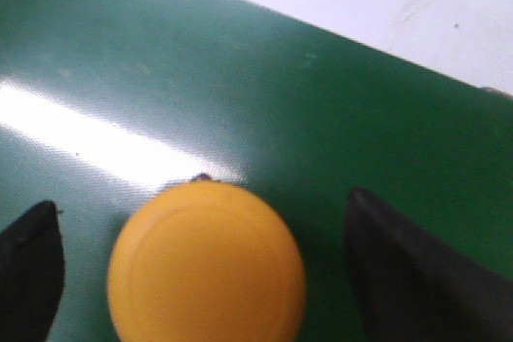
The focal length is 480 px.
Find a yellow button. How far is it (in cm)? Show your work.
Position in the image: (208, 271)
Endpoints: (110, 263), (302, 263)
Span in pixels = 302 − 110 = 192 px
Real span ≈ 4.8 cm
Distance = focal length × real span ÷ span in pixels = 480 × 4.8 ÷ 192 = 12.0 cm
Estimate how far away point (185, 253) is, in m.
0.12
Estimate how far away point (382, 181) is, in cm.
16.6
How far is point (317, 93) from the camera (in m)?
0.17
